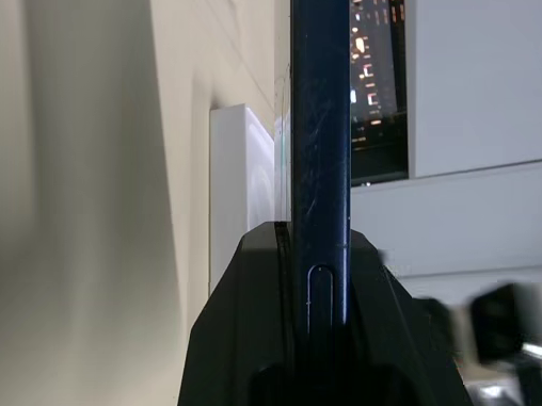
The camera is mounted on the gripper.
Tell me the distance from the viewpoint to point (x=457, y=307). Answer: About 285 millimeters
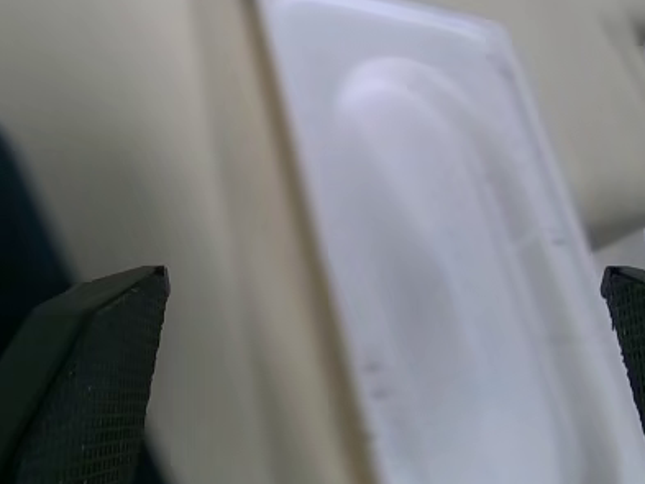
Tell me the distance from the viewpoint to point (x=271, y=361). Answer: About 136 millimeters
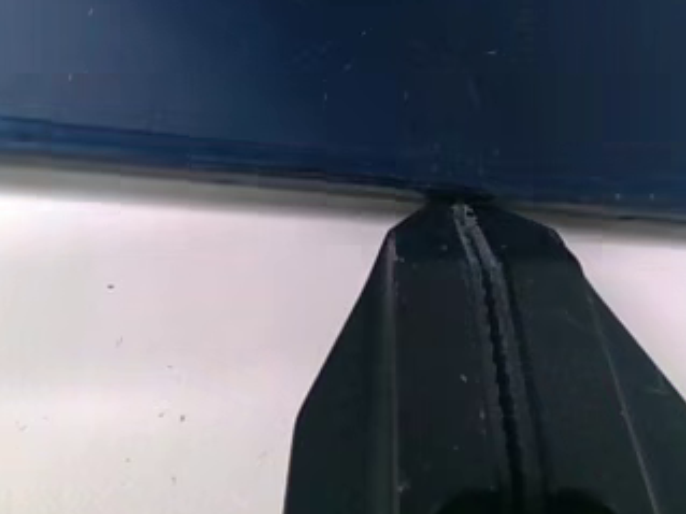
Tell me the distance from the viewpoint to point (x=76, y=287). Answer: About 97 millimeters
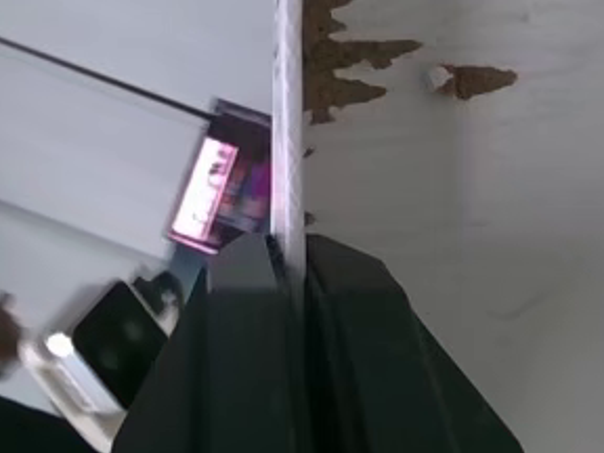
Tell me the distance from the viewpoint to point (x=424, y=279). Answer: About 123 millimeters
